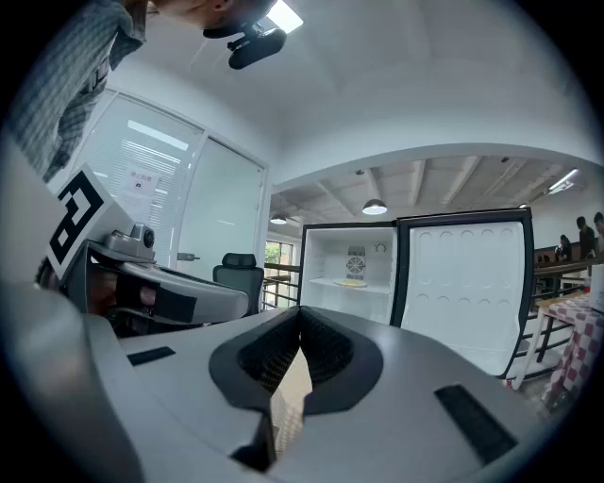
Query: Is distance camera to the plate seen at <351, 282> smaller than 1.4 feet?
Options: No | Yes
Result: No
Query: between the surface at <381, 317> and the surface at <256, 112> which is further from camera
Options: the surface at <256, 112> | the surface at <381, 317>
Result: the surface at <256, 112>
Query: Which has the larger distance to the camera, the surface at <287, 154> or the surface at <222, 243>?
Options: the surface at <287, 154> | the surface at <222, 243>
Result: the surface at <287, 154>
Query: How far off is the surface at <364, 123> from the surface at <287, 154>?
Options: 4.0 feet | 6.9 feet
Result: 4.0 feet
